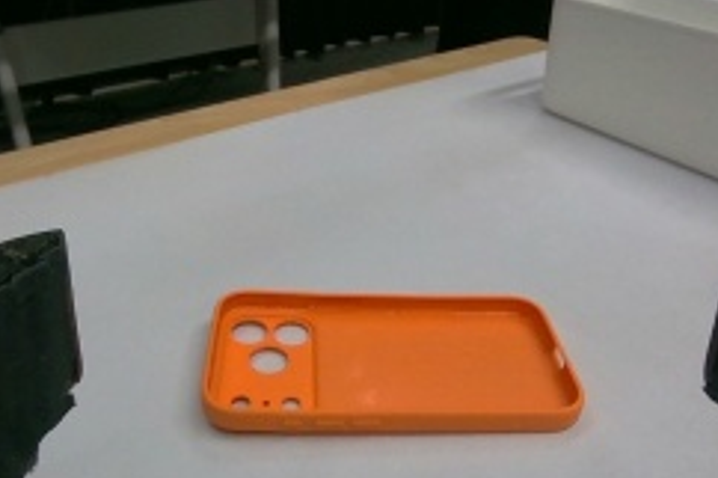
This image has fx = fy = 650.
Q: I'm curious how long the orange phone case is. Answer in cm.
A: 15.5 centimeters.
